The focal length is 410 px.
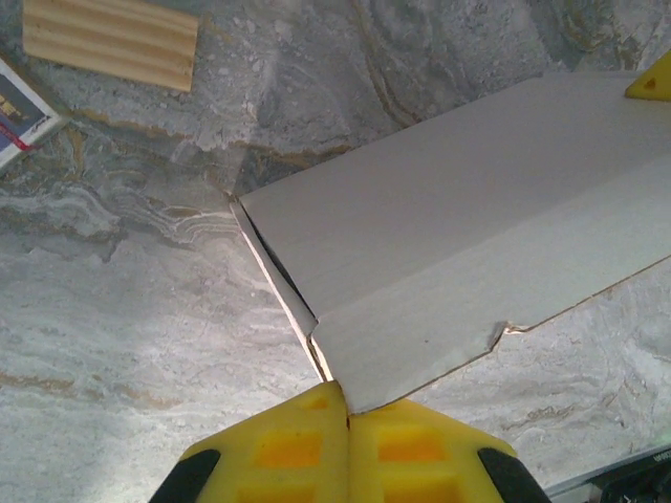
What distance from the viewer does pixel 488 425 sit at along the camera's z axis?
0.322 metres

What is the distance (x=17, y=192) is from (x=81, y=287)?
0.049m

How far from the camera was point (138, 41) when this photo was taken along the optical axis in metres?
0.163

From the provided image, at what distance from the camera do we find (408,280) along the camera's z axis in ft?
0.323

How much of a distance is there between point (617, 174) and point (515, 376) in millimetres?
241

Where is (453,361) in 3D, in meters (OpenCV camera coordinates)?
(0.022, 0.021, 0.080)

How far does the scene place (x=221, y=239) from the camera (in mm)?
211

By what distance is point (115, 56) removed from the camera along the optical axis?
0.531 feet

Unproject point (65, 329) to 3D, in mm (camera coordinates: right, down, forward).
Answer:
(-133, 38, 197)

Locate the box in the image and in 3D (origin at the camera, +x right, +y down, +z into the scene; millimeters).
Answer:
[451, 252], at (28, 0, 103)

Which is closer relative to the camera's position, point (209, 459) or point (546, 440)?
point (209, 459)

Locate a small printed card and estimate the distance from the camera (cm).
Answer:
(19, 121), 15.4 cm

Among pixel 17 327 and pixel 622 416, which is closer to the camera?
pixel 17 327

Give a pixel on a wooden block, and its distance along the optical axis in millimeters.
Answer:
(110, 42), 160 millimeters

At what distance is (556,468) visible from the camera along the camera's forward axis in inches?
14.62

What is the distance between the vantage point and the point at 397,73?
217mm

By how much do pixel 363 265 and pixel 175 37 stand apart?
5.14 inches

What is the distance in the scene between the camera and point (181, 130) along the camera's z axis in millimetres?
190

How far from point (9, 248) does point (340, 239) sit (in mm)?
156

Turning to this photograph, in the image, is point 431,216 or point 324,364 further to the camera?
point 431,216
